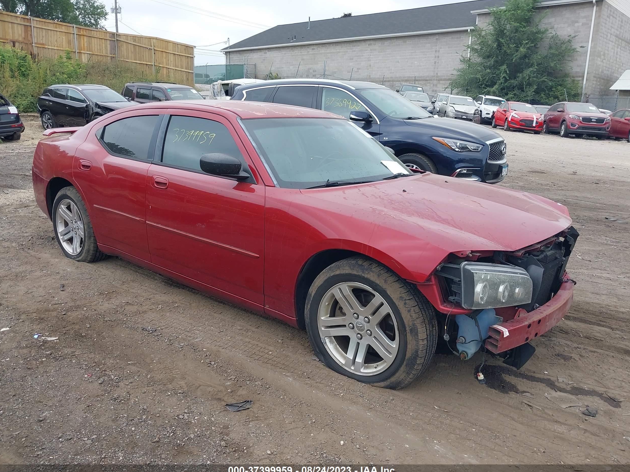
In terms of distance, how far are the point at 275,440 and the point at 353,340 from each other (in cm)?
82

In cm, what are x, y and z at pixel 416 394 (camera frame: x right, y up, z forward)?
(62, -96, 323)

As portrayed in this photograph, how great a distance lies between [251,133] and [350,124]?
120 centimetres

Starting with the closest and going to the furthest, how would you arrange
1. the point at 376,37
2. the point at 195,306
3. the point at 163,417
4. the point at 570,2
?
the point at 163,417, the point at 195,306, the point at 570,2, the point at 376,37

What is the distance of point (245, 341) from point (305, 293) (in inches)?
25.3

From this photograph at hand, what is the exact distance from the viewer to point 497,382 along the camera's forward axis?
341 cm

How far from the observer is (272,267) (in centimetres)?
358

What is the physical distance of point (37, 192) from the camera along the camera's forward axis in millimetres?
5716

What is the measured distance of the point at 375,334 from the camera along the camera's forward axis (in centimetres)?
320

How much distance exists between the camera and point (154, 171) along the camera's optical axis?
14.1ft

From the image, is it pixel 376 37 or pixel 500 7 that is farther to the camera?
pixel 376 37

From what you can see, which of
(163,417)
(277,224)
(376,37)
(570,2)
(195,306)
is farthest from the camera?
(376,37)

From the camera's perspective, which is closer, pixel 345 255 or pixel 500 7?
pixel 345 255

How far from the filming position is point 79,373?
3.36 m

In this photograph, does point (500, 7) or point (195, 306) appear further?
point (500, 7)

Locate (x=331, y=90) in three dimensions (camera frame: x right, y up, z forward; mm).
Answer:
(286, 2463, 8989)

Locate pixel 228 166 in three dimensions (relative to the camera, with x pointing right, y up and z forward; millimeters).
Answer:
(-591, 471, 3611)

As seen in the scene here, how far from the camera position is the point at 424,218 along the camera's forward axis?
3193 millimetres

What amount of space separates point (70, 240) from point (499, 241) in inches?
171

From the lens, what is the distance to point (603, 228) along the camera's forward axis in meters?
7.30

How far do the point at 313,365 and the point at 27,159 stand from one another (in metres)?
11.5

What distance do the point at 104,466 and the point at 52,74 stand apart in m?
25.9

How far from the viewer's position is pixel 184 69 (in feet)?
116
